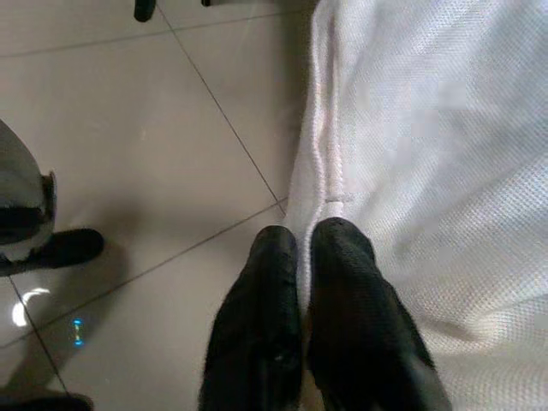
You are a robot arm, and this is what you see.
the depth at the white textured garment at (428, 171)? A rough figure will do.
11 centimeters, roughly.
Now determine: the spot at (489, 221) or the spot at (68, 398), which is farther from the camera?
I'd go with the spot at (68, 398).
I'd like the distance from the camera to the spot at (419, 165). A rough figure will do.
Roughly 11 centimeters.
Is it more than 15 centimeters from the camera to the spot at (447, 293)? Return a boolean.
False
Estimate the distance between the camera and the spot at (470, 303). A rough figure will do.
That's 8 centimeters.
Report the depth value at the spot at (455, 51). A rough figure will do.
Maybe 11 centimeters.
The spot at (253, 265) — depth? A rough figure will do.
8 centimeters from the camera.
